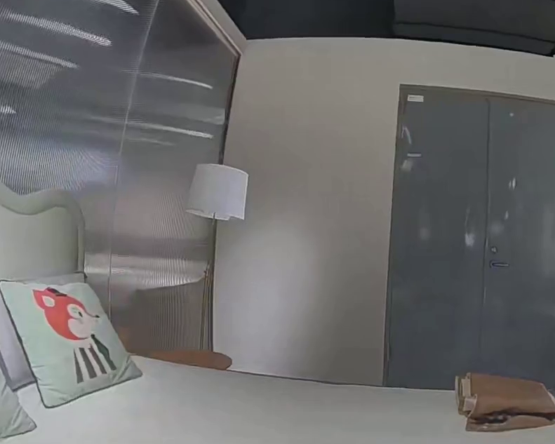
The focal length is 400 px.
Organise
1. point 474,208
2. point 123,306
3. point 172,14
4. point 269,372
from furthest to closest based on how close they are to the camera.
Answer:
point 269,372 > point 474,208 > point 172,14 > point 123,306

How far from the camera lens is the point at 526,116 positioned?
2.602 m

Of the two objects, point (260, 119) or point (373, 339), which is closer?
point (373, 339)

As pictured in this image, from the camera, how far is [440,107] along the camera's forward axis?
2.826 m

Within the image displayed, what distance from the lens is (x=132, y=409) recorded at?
1.034 metres

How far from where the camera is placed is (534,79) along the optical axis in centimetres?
260.4

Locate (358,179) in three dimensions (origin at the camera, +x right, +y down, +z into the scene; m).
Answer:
(0.599, -0.319, 2.951)

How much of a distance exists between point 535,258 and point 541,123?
1092 millimetres

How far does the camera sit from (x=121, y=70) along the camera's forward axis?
2061 mm

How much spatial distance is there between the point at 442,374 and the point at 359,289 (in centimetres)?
90.7

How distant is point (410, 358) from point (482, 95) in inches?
83.85

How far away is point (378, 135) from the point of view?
9.657 ft

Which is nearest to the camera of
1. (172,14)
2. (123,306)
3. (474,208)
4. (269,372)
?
(123,306)

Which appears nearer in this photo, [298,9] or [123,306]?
[123,306]

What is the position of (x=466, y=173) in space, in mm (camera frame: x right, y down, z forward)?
(1372, -384, 2713)

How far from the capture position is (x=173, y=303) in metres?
2.680

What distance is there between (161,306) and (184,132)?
1157 mm

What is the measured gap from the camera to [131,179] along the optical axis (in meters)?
2.259

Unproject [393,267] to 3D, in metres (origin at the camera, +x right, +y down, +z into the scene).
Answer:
(0.838, 0.333, 2.816)

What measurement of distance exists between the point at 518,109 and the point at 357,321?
2.079 metres

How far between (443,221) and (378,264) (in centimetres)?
57.9

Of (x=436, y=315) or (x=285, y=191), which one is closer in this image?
(x=436, y=315)

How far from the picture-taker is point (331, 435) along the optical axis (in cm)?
89.4
